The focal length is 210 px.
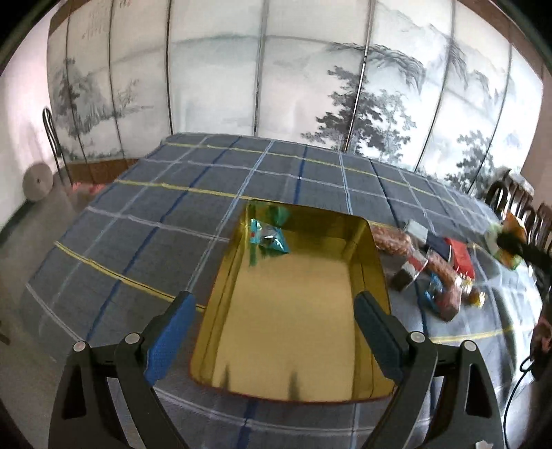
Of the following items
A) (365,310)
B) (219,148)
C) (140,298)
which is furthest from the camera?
(219,148)

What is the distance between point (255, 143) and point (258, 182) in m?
0.228

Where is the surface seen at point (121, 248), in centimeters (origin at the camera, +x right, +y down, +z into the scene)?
(-23.6, 2.1, 26.4)

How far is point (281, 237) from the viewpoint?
296 mm

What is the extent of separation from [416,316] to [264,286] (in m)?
0.213

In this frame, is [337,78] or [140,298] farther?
[337,78]

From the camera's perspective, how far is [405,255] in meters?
0.299

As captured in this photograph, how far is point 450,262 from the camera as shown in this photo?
0.288 m

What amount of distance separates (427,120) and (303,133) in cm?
72.1

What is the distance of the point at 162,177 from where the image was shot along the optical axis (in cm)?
41.4

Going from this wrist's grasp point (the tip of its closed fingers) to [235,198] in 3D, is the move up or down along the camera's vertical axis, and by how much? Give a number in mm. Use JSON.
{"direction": "up", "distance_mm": 99}

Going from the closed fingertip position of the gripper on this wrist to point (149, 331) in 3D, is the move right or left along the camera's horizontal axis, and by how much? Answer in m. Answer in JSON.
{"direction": "left", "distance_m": 0.051}

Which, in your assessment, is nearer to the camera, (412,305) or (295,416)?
(295,416)

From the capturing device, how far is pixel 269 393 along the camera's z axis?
162 millimetres

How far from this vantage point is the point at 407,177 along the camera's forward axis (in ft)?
1.802

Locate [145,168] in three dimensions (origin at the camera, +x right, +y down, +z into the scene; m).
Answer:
(-0.324, -0.165, 0.441)

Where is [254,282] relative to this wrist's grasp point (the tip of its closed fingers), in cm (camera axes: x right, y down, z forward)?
(-2.5, 2.3, 12.4)

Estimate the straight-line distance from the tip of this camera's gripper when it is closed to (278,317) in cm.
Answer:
10.9

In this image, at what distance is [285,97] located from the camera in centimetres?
89.4

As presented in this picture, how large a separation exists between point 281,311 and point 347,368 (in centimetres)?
10.0

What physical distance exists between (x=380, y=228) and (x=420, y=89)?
1.000 meters

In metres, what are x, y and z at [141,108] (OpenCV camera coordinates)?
(-0.805, -0.758, 0.922)

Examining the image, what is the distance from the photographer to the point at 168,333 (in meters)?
0.073

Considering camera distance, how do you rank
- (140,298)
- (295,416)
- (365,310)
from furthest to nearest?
(140,298), (295,416), (365,310)

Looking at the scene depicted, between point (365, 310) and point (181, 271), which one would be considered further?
point (181, 271)

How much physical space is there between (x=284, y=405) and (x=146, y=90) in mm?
1416

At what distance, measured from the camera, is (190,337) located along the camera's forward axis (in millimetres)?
193
